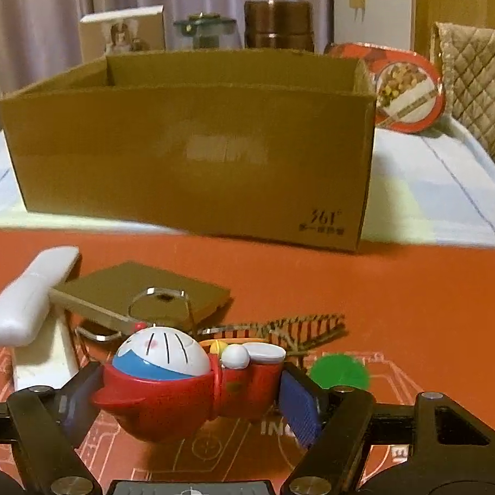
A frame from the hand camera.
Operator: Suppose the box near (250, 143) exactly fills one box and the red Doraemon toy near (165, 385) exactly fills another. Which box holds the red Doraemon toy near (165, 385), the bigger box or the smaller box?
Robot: the smaller box
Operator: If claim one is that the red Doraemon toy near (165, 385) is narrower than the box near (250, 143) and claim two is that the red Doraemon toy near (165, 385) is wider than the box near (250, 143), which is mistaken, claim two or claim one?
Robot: claim two
